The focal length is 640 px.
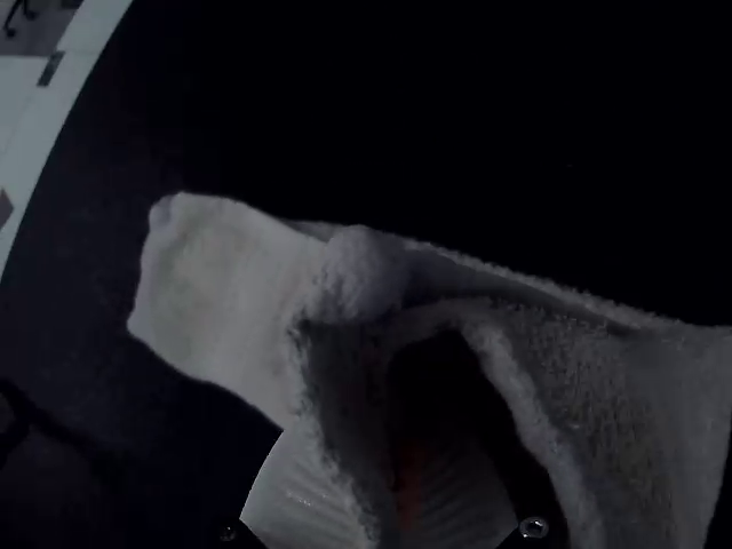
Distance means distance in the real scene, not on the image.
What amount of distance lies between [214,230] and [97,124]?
21.7 cm

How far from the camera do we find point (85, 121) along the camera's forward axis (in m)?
0.469

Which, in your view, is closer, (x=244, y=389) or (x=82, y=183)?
(x=244, y=389)

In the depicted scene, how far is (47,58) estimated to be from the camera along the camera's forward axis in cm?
62.9

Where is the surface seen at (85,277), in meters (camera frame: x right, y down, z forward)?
(-0.204, -0.006, 0.405)

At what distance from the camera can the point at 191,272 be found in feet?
1.086

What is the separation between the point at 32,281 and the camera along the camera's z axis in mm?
454

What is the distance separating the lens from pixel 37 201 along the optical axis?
1.589ft

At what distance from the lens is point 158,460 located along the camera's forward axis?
32.5cm

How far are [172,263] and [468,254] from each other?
0.565 ft

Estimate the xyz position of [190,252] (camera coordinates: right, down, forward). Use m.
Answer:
(-0.100, -0.019, 0.333)

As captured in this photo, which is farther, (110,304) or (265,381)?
(110,304)

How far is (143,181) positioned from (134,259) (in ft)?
0.180

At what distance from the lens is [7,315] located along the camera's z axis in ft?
1.549

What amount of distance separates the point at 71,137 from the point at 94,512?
31.6 cm

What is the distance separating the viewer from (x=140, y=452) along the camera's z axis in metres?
0.334

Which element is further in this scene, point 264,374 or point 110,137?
point 110,137
